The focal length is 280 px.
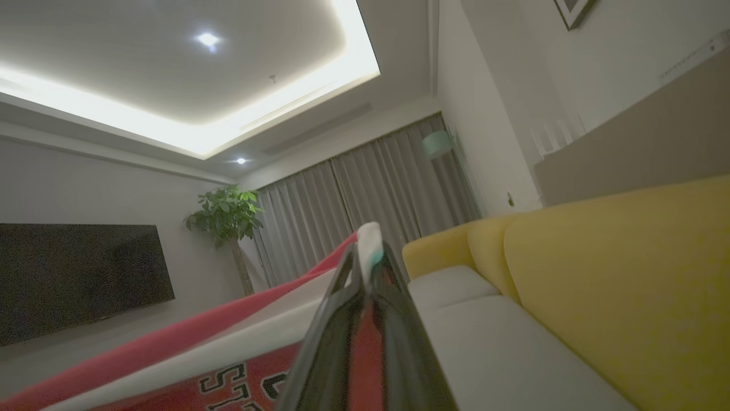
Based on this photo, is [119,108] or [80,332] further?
[119,108]

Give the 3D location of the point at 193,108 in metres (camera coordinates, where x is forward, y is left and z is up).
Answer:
(2.649, 1.644, 1.149)

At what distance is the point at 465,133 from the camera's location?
2656 mm

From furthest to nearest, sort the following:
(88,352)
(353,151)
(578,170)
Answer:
1. (353,151)
2. (88,352)
3. (578,170)

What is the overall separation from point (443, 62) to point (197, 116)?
243.4 cm

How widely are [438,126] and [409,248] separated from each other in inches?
69.03

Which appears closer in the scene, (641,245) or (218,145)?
(641,245)

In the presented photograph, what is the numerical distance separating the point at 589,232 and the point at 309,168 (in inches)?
143.32

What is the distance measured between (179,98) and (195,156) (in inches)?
30.04

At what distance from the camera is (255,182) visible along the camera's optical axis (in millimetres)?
3994

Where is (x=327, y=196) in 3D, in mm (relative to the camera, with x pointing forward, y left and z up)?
(3836, 518, 447)

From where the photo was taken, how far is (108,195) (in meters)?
2.29

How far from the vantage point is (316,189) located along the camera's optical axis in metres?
3.87

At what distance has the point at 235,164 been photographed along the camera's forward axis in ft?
12.12

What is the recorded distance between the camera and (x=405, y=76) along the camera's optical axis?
119.44 inches

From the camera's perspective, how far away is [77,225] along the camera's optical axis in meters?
1.93

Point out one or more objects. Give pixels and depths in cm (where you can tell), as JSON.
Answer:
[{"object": "potted plant", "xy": [224, 216], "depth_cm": 308.3}, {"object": "garment", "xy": [171, 348]}, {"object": "dark screen", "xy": [79, 274], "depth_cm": 184.0}]

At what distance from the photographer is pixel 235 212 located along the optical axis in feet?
10.23
